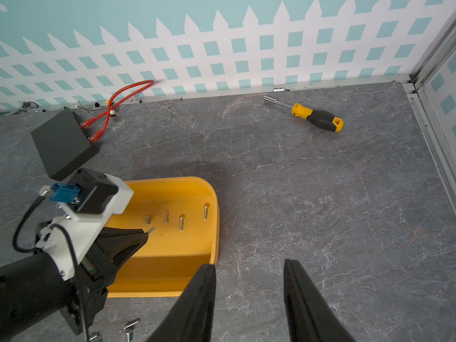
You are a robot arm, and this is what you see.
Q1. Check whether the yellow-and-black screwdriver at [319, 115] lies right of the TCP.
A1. yes

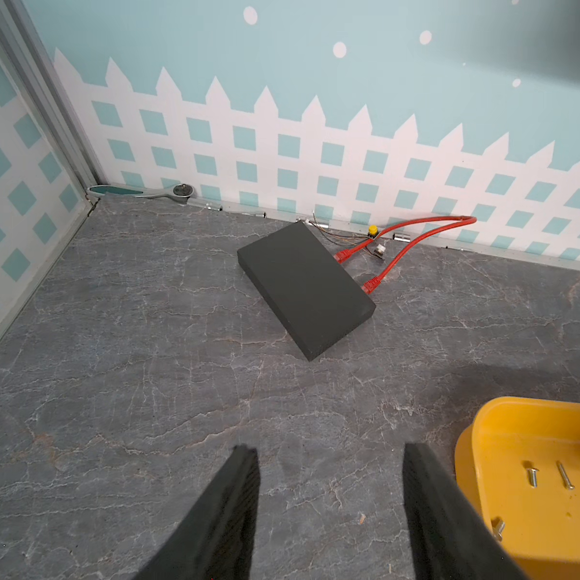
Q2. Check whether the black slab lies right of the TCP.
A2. no

